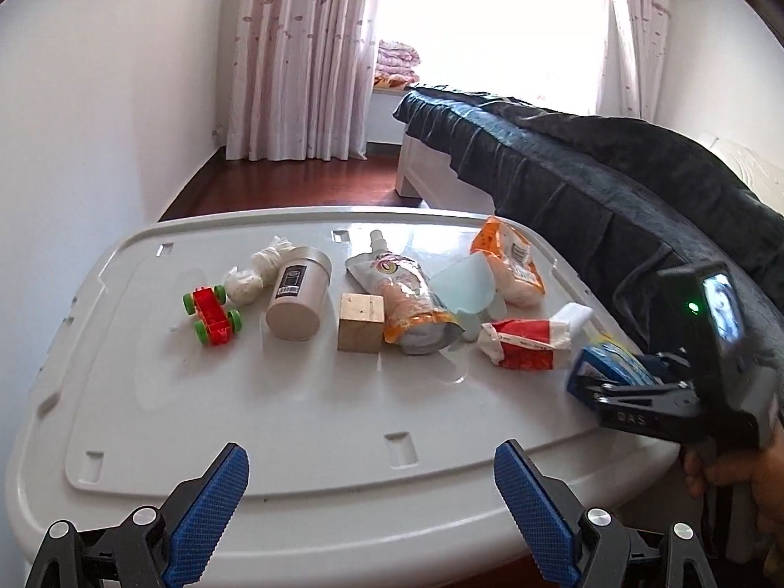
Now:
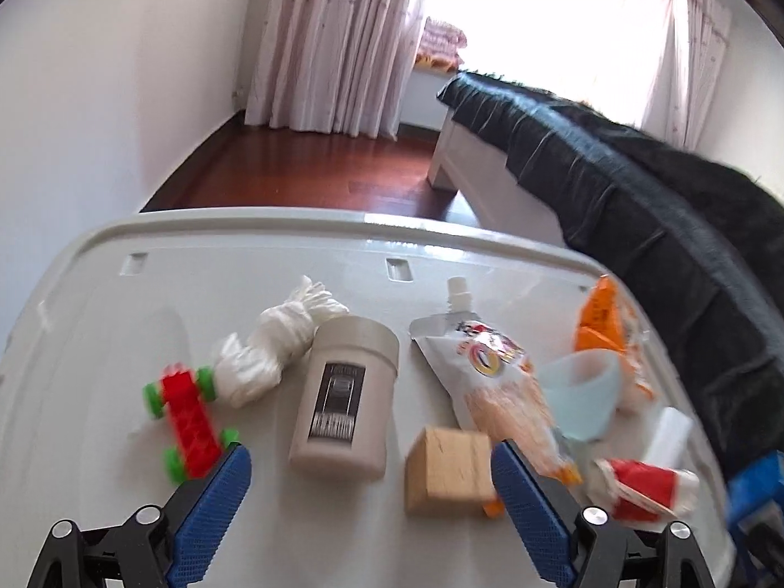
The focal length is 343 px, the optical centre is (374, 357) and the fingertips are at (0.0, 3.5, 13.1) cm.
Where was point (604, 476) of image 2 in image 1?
[486, 330]
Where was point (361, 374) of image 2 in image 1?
[304, 268]
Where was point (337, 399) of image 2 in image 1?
[290, 280]
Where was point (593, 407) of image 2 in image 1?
[475, 291]
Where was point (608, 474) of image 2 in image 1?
[489, 329]
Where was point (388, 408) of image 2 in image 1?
[323, 289]
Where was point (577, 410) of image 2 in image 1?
[462, 293]
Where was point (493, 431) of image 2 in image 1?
[388, 297]
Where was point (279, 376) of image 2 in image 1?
[262, 283]
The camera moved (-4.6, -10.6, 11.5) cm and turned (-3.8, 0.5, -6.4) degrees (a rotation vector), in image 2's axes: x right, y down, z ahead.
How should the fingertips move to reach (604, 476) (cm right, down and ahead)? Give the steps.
In image 1: (486, 330)
Lens distortion: too large to triangulate
Depth by eye ≈ 16.9 cm
Right of the camera ≈ 14.4 cm
Down from the camera ≈ 7.4 cm
From the fingertips = (right, down, depth) - fingertips = (14.4, 7.4, 16.9) - (0.0, 3.5, 13.1) = (14.4, 3.9, 3.8) cm
Between the fingers? no
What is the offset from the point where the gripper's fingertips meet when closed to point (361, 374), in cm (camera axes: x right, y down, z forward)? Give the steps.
In image 1: (304, 268)
Lens distortion: small
Without the rotation = (304, 268) rotated by (3.8, -0.5, 6.4) degrees = (311, 235)
Parallax in y = 235 - 374 = -139 px
Pixels from centre = 235 - 357 = -122 px
Depth = (focal length * move down - pixels from centre * move ahead) / parallax = (343 * (-10.6) - (-122) * 11.5) / (-139) = (-3635.8 - (-1403)) / (-139) = -2232.8 / (-139) = 16.1 cm
Right of the camera = (x - centre x) * depth / focal length = (361 - 374) * 16.1 / 343 = -0.6 cm
Down from the camera = (y - centre y) * depth / focal length = (374 - 357) * 16.1 / 343 = 0.8 cm
From the fingertips = (right, down, depth) - fingertips = (-0.6, 0.8, 16.1) - (0.0, 3.5, 13.1) = (-0.6, -2.7, 3.0) cm
Between the fingers? no
